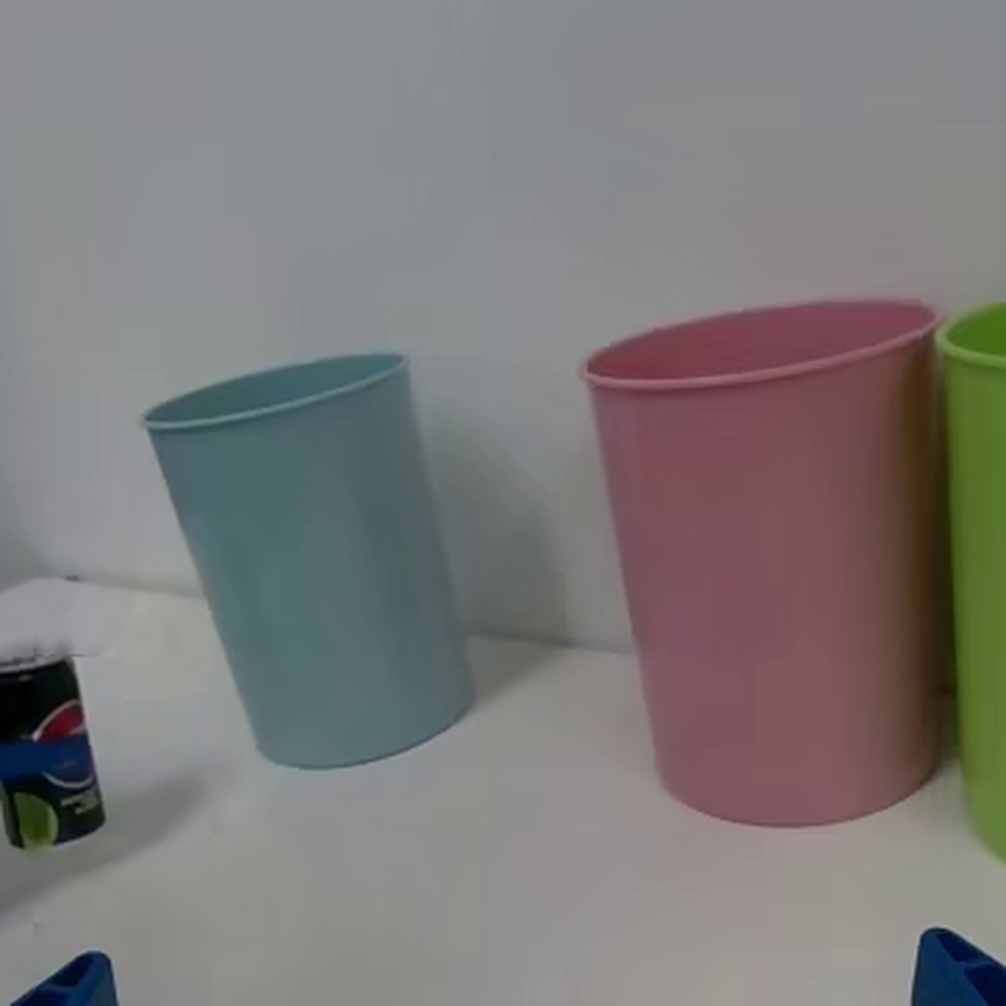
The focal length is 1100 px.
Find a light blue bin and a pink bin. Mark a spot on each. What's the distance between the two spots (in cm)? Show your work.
Light blue bin: pixel (314, 536), depth ≈ 58.7 cm
Pink bin: pixel (777, 525), depth ≈ 42.9 cm
Gap in the image plane ≈ 21.0 cm
Depth gap = 58.7 - 42.9 = 15.8 cm
Straight-line distance = √(gap in the image plane² + depth gap²) = √(21.0² + 15.8²) = 26.3 cm
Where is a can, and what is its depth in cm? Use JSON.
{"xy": [34, 696], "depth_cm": 54.9}
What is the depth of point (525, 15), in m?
0.551
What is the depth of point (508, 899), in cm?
50.4
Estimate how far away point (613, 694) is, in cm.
68.2
